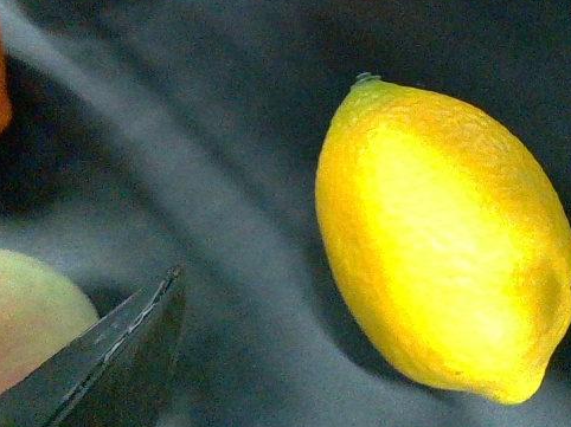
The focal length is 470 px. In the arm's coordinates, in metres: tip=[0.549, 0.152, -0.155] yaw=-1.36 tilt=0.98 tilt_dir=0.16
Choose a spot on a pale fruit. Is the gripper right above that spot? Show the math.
Pale fruit: pixel (6, 328)
Spot straight below the gripper: (367, 295)
Gap right in the image ≈ -0.081 m
Gap up in the image ≈ -0.009 m
Image right, in the arm's axes = (cos(yaw), sin(yaw)) = (cos(-1.36), sin(-1.36)) = (0.209, -0.978)
Image up, in the arm's axes = (-sin(yaw), cos(yaw)) = (0.978, 0.209)
Move = gap right × image right + gap up × image up = -0.081 × (0.209, -0.978) + (-0.009) × (0.978, 0.209) = (-0.026, 0.077) m
Goal = tip + move = (0.549, 0.152) + (-0.026, 0.077) = (0.523, 0.229) m
Distance to move = √((-0.026)² + 0.077²) = 0.081 m
Lined up (within 0.02 m)? 0.081 ≥ 0.02, so no
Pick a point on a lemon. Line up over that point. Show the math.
Lemon: pixel (444, 237)
Spot straight below the gripper: (367, 295)
Gap right in the image ≈ 0.017 m
Gap up in the image ≈ 0.011 m
Image right, in the arm's axes = (cos(yaw), sin(yaw)) = (cos(-1.36), sin(-1.36)) = (0.209, -0.978)
Image up, in the arm's axes = (-sin(yaw), cos(yaw)) = (0.978, 0.209)
Move = gap right × image right + gap up × image up = 0.017 × (0.209, -0.978) + 0.011 × (0.978, 0.209) = (0.014, -0.014) m
Goal = tip + move = (0.549, 0.152) + (0.014, -0.014) = (0.563, 0.138) m
Distance to move = √(0.014² + (-0.014)²) = 0.01980 m
Lined up before the move (within 0.02 m)? 0.01980 < 0.02, so yes
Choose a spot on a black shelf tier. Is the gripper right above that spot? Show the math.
Black shelf tier: pixel (197, 125)
Spot straight below the gripper: (367, 295)
Gap right in the image ≈ -0.059 m
Gap up in the image ≈ 0.075 m
Image right, in the arm's axes = (cos(yaw), sin(yaw)) = (cos(-1.36), sin(-1.36)) = (0.209, -0.978)
Image up, in the arm's axes = (-sin(yaw), cos(yaw)) = (0.978, 0.209)
Move = gap right × image right + gap up × image up = -0.059 × (0.209, -0.978) + 0.075 × (0.978, 0.209) = (0.061, 0.073) m
Goal = tip + move = (0.549, 0.152) + (0.061, 0.073) = (0.610, 0.225) m
Distance to move = √(0.061² + 0.073²) = 0.095 m
Lined up (within 0.02 m)? 0.095 ≥ 0.02, so no
